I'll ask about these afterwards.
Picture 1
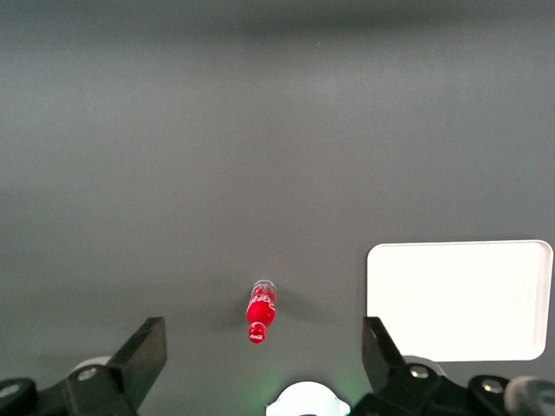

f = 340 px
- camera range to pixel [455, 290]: 28 inches
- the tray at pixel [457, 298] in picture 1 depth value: 28 inches
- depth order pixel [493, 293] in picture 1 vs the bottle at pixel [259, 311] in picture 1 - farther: pixel [493, 293] in picture 1
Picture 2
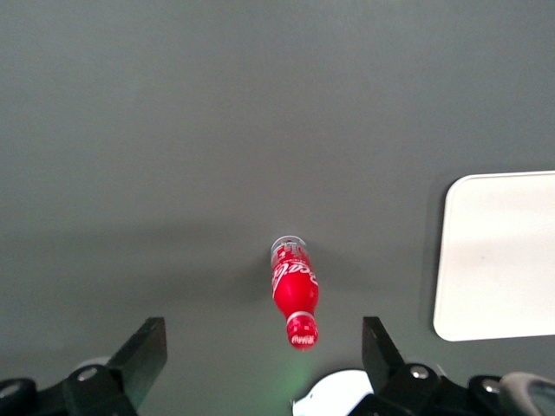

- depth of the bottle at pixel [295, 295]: 13 inches
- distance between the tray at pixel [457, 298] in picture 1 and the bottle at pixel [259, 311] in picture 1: 17 inches
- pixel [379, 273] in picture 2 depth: 19 inches
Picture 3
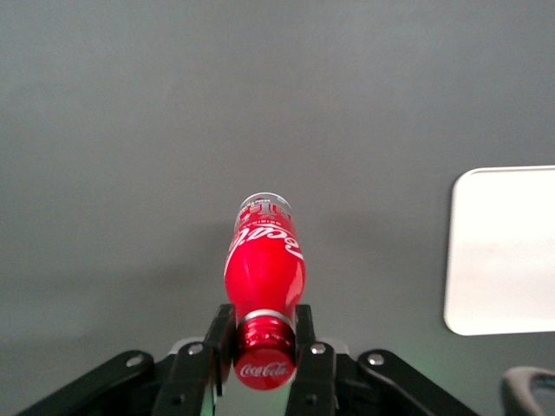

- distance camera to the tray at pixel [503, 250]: 20 inches
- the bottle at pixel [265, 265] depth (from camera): 7 inches
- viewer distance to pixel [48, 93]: 17 inches
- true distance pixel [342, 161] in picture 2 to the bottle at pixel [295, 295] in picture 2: 8 inches
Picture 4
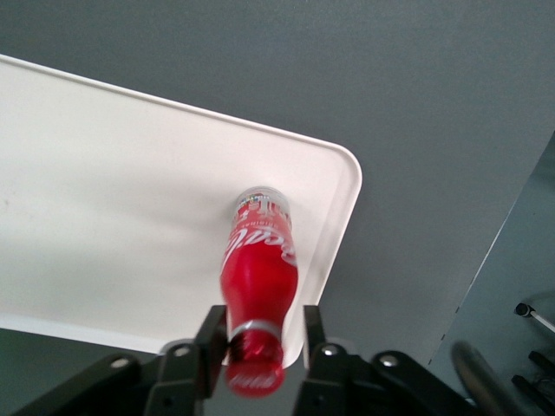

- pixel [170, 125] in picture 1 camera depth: 26 inches
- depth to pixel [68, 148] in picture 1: 27 inches
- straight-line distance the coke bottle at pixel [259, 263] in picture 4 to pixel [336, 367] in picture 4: 4 inches
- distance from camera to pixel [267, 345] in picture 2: 20 inches
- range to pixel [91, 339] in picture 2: 20 inches
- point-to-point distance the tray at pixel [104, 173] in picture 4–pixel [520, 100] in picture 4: 15 inches
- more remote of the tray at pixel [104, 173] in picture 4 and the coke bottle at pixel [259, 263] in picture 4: the tray
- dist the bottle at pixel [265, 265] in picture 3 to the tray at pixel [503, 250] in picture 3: 19 inches
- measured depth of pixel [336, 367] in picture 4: 4 inches
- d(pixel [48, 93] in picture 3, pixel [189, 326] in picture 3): 15 inches
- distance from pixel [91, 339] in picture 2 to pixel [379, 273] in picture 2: 17 inches
